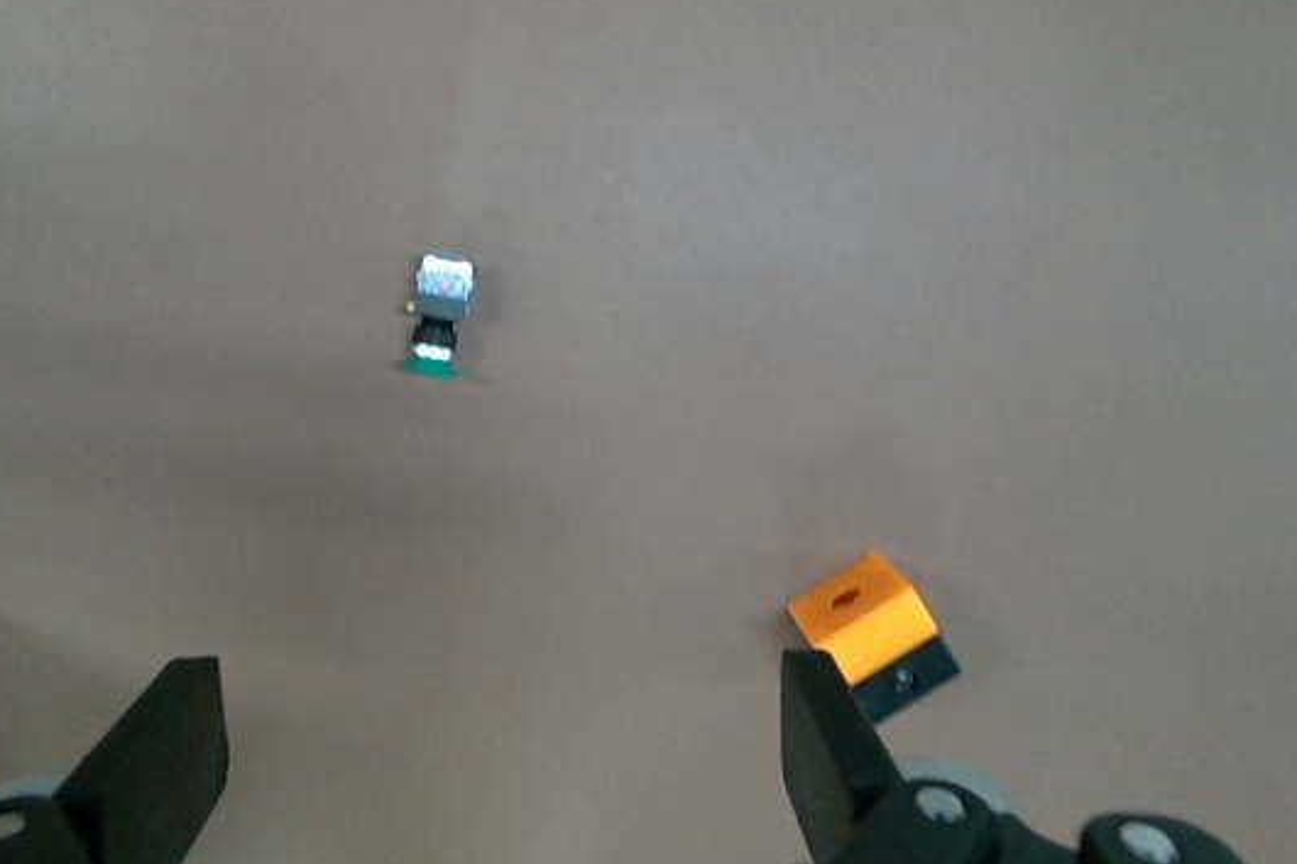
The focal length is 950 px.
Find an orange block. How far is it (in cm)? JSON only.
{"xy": [862, 615], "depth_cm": 58.5}
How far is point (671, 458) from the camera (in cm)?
64.7
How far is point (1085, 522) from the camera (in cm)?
65.0
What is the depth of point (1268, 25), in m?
0.624
